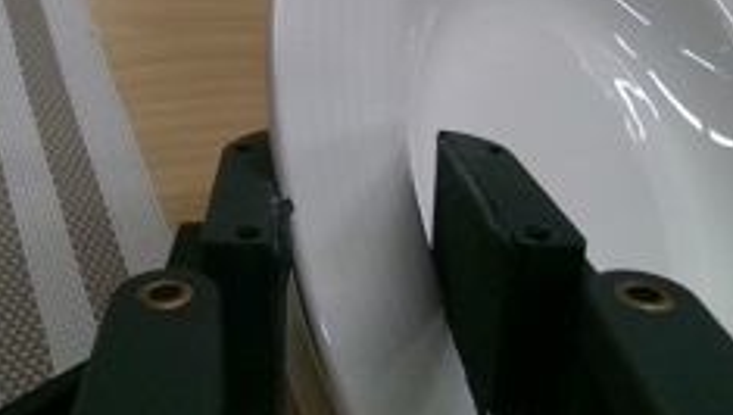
3D distance between the plate at (578,57) and the surface at (619,241) (centimetres) ... 5.1
camera-to-plate at (578,57) distance (centimetres) ... 19.1
camera range to the surface at (475,248) (centimetres) ... 8.6
the surface at (619,241)/the surface at (703,397) farther from lens ... surface at (619,241)
the surface at (703,397)–the surface at (166,45) distance (centimetres) ... 19.6
the surface at (204,304) distance from lens (centimetres) ... 6.8
real distance the surface at (204,304) to the surface at (475,248) (centimetres) ... 3.5
